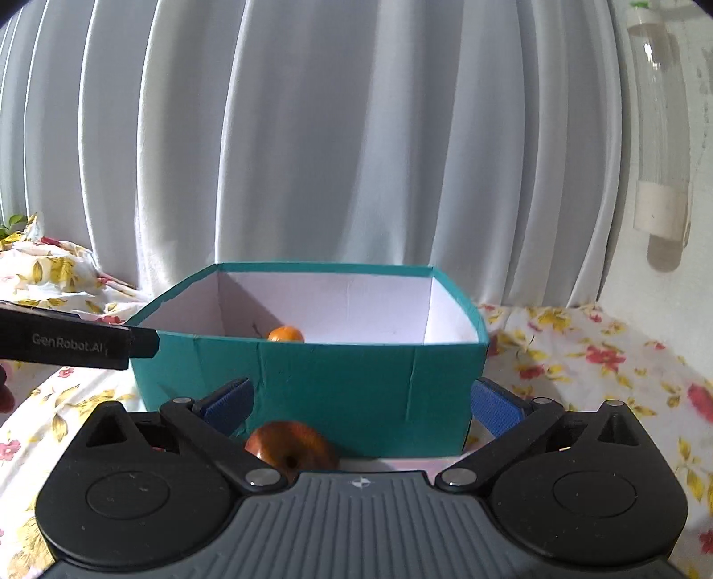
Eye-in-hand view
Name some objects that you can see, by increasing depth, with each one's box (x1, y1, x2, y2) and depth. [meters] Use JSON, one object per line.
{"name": "teal box", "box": [128, 263, 488, 458], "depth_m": 0.215}
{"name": "orange fruit", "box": [268, 326, 304, 343], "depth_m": 0.384}
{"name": "white curtain", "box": [0, 0, 621, 305], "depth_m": 0.451}

